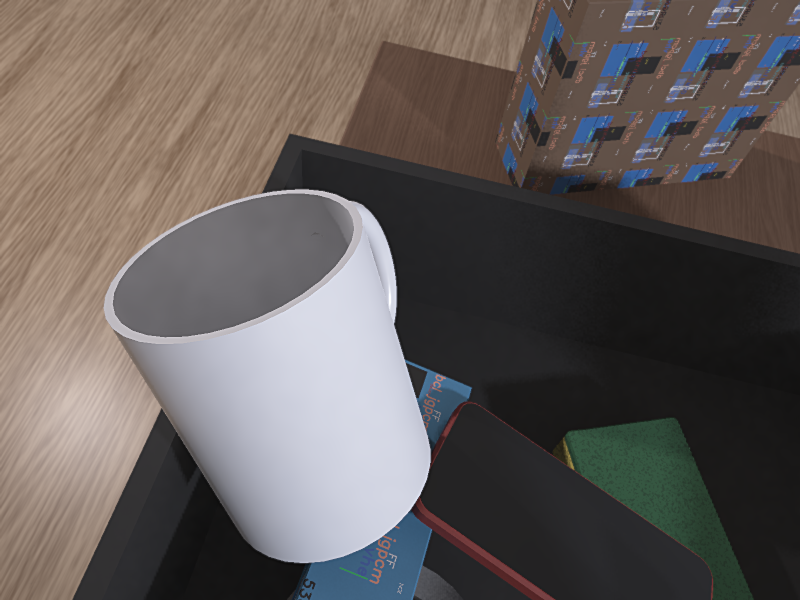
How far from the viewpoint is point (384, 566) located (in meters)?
0.27

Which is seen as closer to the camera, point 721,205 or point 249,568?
point 249,568

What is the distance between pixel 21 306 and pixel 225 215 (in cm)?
111.8

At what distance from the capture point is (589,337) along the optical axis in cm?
43.9

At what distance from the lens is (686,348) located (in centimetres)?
42.5

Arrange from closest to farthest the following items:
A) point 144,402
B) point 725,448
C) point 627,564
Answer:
point 627,564 < point 725,448 < point 144,402

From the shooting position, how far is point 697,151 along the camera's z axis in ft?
1.69

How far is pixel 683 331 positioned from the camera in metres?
0.41

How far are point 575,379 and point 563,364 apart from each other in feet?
0.04

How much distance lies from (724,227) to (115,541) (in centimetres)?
48.0

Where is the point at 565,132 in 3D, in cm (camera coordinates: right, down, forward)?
(11.7, -11.8, 46.4)

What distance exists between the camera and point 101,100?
4.908ft

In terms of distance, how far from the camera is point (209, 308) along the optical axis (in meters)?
0.27

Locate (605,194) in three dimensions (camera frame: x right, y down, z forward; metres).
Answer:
(0.165, -0.085, 0.528)

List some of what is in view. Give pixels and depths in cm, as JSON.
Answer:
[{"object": "phone", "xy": [546, 520], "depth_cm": 29.0}]

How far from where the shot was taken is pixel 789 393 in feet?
1.44

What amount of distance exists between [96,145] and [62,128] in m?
0.09

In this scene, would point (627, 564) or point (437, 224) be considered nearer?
point (627, 564)
